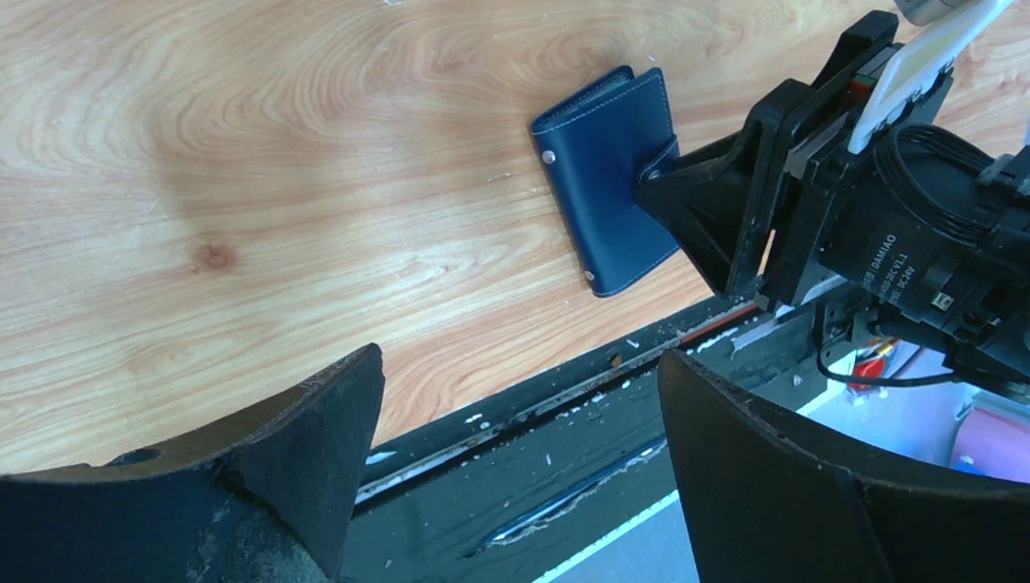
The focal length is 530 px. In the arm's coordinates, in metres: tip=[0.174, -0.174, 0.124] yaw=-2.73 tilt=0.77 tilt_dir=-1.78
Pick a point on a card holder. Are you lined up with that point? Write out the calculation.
Card holder: pixel (603, 134)
Where the gripper would land if it went straight down: (396, 270)
Offset right in the image ≈ 0.105 m
Offset up in the image ≈ 0.063 m
Image right, in the arm's axes = (cos(yaw), sin(yaw)) = (cos(-2.73), sin(-2.73)) = (-0.916, -0.400)
Image up, in the arm's axes = (-sin(yaw), cos(yaw)) = (0.400, -0.916)
Move = offset right * image right + offset up * image up = 0.105 * (-0.916, -0.400) + 0.063 * (0.400, -0.916) = (-0.071, -0.100) m
Goal = tip + move = (0.174, -0.174) + (-0.071, -0.100) = (0.103, -0.274) m
Distance to move = sqrt((-0.071)^2 + (-0.100)^2) = 0.123 m
Lined up (within 0.02 m)? 0.123 >= 0.02, so no
